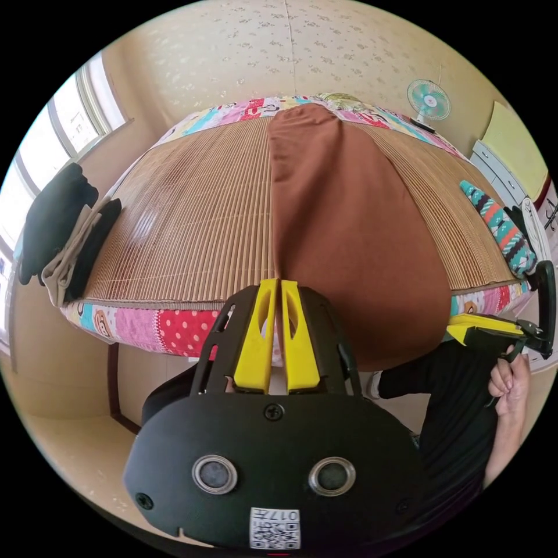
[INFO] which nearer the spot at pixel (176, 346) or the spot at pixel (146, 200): spot at pixel (176, 346)
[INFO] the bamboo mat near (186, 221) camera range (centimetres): 25.7
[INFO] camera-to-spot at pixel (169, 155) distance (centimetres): 42.6
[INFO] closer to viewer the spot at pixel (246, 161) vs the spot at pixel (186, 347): spot at pixel (186, 347)
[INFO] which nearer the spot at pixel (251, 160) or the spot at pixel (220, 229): spot at pixel (220, 229)
